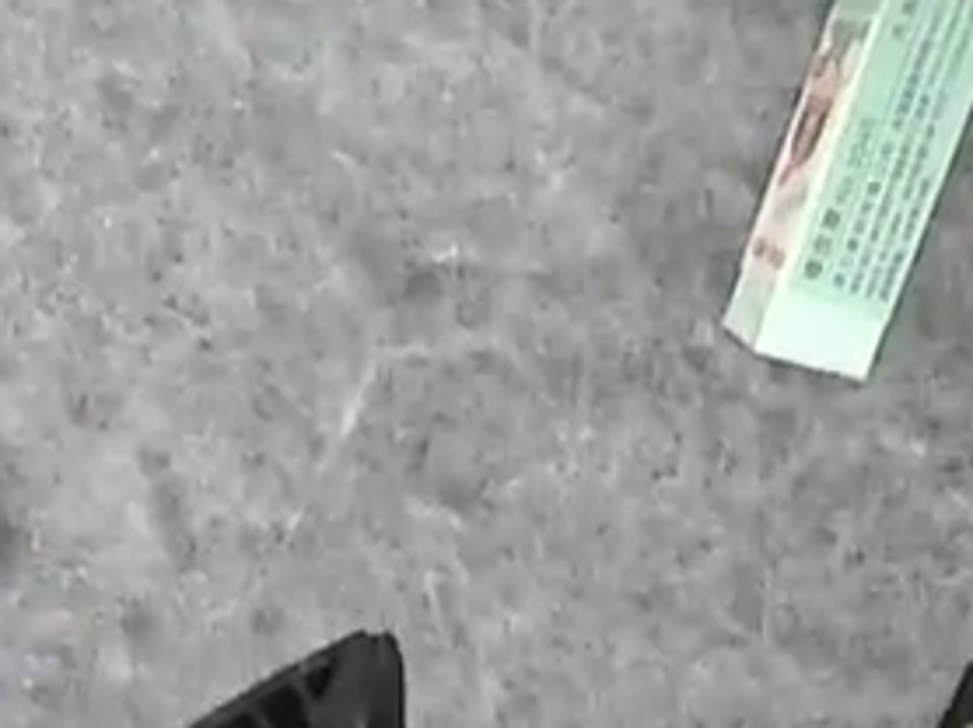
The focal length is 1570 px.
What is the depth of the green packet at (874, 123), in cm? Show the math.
True size ≈ 2.1 cm
Edges: (800, 95), (954, 153)
Size in the image = √((954 - 800)² + (153 - 95)²) = 165 px
Depth = focal length × true size / size in the image = 1570 × 2.1 / 165 = 20.0 cm
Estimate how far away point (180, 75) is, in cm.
20.9
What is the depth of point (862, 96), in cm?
19.1
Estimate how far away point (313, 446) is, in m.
0.221
